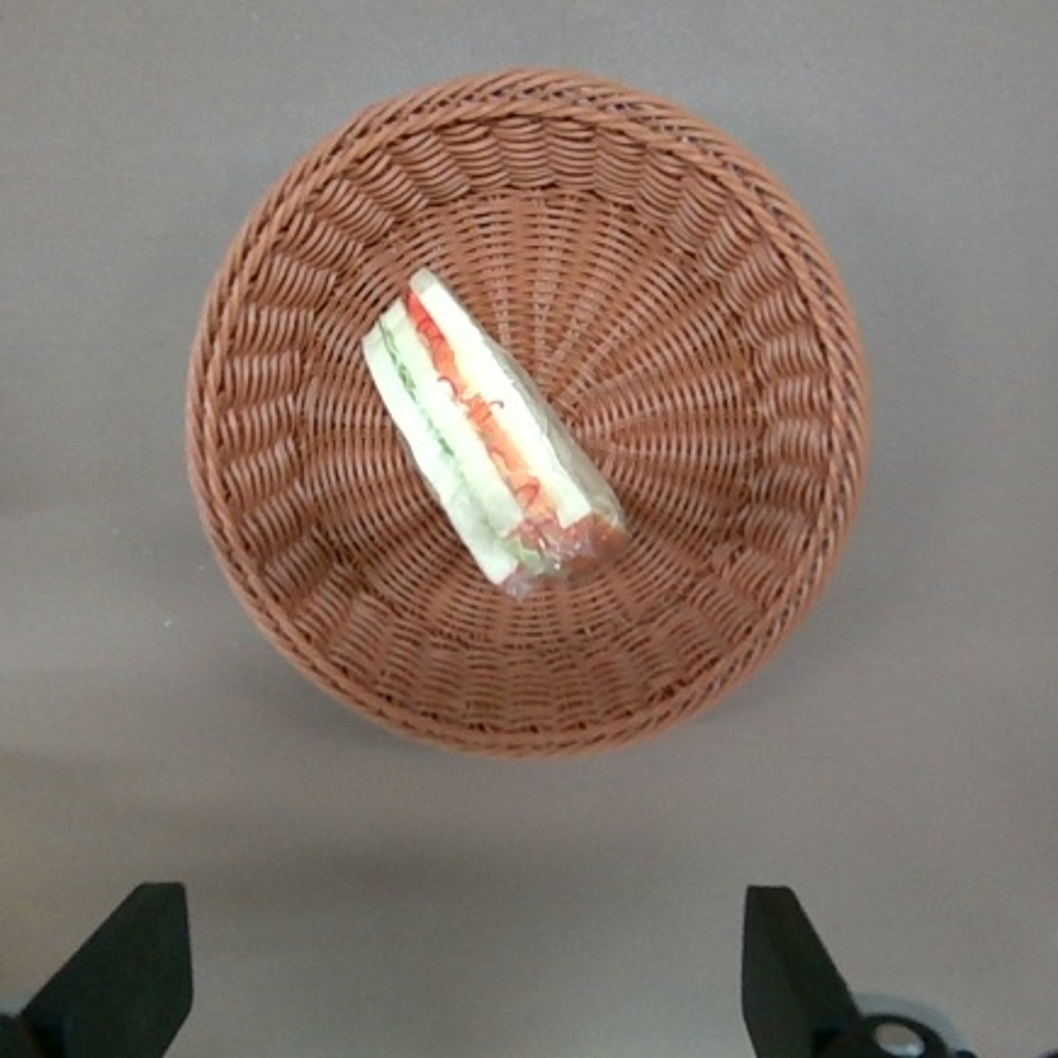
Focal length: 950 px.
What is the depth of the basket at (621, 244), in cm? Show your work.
Real span ≈ 28.9 cm
Edge pixels: (526, 71), (526, 755)
Span in the image = 755 - 71 = 684 px
Depth = focal length × real span / span in the image = 950 × 28.9 / 684 = 40.1 cm
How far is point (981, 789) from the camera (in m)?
0.515
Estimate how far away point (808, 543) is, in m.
0.421
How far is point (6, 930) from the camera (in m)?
0.538
